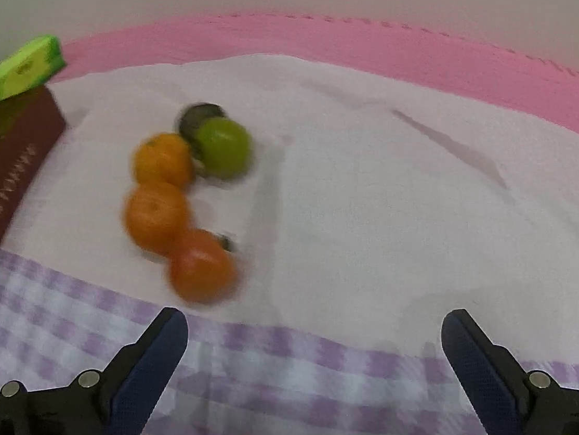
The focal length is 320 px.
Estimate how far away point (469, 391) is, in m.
0.08
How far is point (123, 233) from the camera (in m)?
0.17
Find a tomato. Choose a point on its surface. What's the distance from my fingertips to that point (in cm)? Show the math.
Where the fingertips would meet: at (316, 307), depth ≈ 12.9 cm
Tomato: at (201, 267), depth ≈ 13.7 cm
Ahead = object depth - fingertip depth = 13.7 - 12.9 = 0.8 cm
Right of the fingertips ≈ -5.2 cm
Down from the fingertips ≈ -1.5 cm
Distance = sqrt(ahead^2 + right^2 + down^2) = sqrt(0.8^2 + (-5.2)^2 + (-1.5)^2) = 5.5 cm
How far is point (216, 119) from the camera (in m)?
0.19
